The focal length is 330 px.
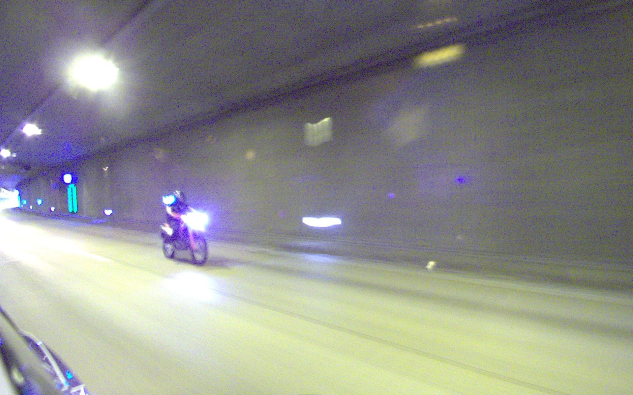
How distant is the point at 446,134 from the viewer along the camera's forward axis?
308 inches

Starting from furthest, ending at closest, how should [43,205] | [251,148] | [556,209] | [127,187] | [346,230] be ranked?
[43,205]
[127,187]
[251,148]
[346,230]
[556,209]

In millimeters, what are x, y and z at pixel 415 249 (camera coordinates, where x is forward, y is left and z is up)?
(8377, -2658, -1302)

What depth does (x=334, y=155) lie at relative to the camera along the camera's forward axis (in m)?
9.97

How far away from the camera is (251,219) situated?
12697mm

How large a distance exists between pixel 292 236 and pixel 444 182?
5.37m

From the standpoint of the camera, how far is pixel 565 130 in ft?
20.8

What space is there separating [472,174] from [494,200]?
2.37ft

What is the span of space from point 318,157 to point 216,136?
5.79 metres

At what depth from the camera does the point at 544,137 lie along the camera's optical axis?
6.58 metres

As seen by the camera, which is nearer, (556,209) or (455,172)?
(556,209)

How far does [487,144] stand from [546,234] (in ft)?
6.93

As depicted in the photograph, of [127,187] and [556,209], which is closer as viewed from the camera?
[556,209]

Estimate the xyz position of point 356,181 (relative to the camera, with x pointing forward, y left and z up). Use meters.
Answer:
(9.49, -1.29, 0.42)

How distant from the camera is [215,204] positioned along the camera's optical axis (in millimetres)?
14275

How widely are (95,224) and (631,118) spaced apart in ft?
90.9

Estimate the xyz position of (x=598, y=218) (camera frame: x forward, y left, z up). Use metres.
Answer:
(6.09, -5.31, -0.39)

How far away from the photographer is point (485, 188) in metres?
7.28

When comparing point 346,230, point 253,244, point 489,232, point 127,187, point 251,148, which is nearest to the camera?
point 489,232

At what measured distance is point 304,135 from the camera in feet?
35.4

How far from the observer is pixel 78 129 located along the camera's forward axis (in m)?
16.7

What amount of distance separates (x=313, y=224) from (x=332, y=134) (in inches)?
113

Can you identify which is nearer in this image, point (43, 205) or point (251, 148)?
point (251, 148)
